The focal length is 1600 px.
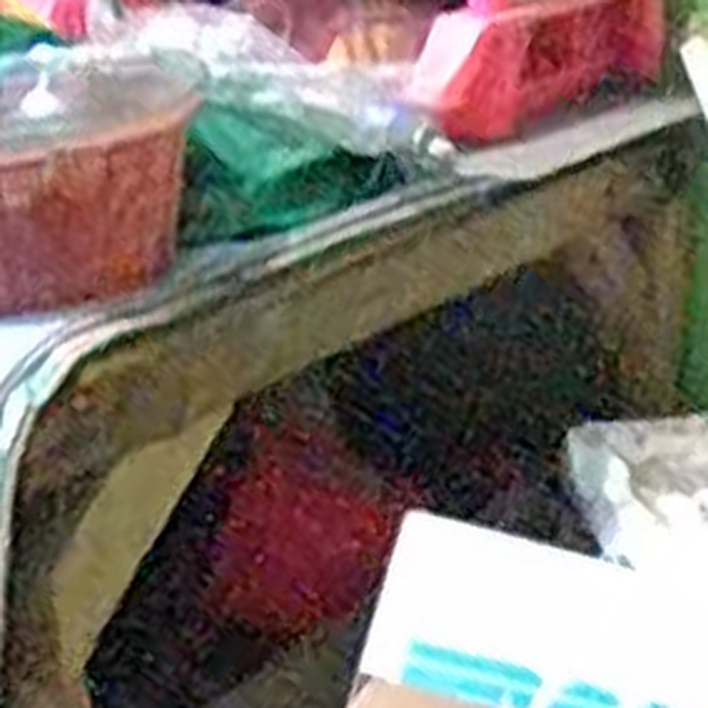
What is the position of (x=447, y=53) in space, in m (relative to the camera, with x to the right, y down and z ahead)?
(0.062, -0.200, 1.060)

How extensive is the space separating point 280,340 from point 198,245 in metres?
0.078

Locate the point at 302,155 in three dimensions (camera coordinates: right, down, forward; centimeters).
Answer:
(-3.1, -12.1, 98.3)

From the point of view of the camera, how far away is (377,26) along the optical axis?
119.5 cm

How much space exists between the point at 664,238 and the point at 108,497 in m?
0.578

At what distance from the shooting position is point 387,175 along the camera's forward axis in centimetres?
99.8

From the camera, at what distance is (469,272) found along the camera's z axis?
108.4 cm

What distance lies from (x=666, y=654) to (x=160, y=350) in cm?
32.5

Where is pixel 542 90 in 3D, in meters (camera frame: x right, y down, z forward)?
(0.141, -0.198, 1.191)

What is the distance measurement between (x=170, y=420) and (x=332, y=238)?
15.5cm

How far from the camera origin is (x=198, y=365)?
0.869 m

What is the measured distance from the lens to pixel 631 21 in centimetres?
123.6

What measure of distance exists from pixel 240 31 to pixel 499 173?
7.65 inches

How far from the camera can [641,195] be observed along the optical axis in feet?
3.979

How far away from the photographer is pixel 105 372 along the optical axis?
0.819 m

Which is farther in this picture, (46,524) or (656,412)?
(656,412)

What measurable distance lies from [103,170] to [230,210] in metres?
0.141

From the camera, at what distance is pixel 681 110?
1.214 m

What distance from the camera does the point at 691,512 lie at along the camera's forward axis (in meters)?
1.228
